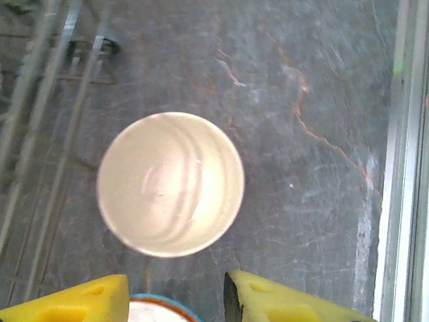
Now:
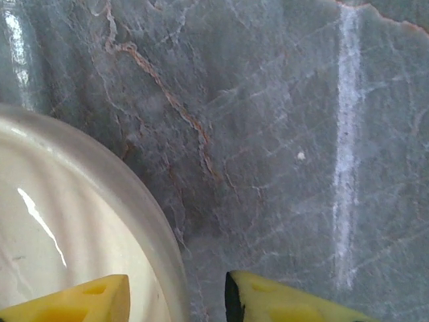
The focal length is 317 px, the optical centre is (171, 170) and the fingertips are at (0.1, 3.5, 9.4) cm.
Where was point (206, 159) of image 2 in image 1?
[251, 177]
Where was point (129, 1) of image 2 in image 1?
[238, 115]
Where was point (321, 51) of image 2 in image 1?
[305, 149]
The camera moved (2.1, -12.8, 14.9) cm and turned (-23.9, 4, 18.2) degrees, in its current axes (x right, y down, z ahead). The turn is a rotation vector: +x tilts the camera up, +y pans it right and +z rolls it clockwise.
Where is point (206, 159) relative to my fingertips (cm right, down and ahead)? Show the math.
Same point in image 1: (251, 177)
Lens distortion: small
With the camera's turn undone = (251, 177) rotated by (23.9, -4, -18.2) degrees = (210, 16)
Parallax in y = 16 - 159 = -143 px
Pixels from centre = 16 - 170 = -154 px
Depth = (focal length * move down - pixels from centre * move ahead) / parallax = (317 * (-12.8) - (-154) * 14.9) / (-143) = (-4057.6 - (-2294.6)) / (-143) = -1763 / (-143) = 12.3 cm
Right of the camera = (x - centre x) * depth / focal length = (206 - 171) * 12.3 / 317 = 1.4 cm
Down from the camera = (y - centre y) * depth / focal length = (159 - 170) * 12.3 / 317 = -0.4 cm
Offset = (right, down, depth) - fingertips = (1.4, -0.4, 12.3) - (0.1, 3.5, 9.4) = (1.3, -3.9, 2.9) cm
Between the fingers? no
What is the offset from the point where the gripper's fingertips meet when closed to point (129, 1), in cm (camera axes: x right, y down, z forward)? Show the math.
Same point in image 1: (238, 115)
Lens distortion: small
With the camera's turn undone = (238, 115) rotated by (23.9, -4, -18.2) degrees = (178, -58)
Parallax in y = -58 - 1 = -59 px
Pixels from centre = -58 - 170 = -228 px
Depth = (focal length * move down - pixels from centre * move ahead) / parallax = (317 * (-12.8) - (-228) * 14.9) / (-59) = (-4057.6 - (-3397.2)) / (-59) = -660.4 / (-59) = 11.2 cm
Right of the camera = (x - centre x) * depth / focal length = (129 - 171) * 11.2 / 317 = -1.5 cm
Down from the camera = (y - centre y) * depth / focal length = (1 - 170) * 11.2 / 317 = -6.0 cm
Offset = (right, down, depth) - fingertips = (-1.5, -6.0, 11.2) - (0.1, 3.5, 9.4) = (-1.6, -9.5, 1.8) cm
Between the fingers? no
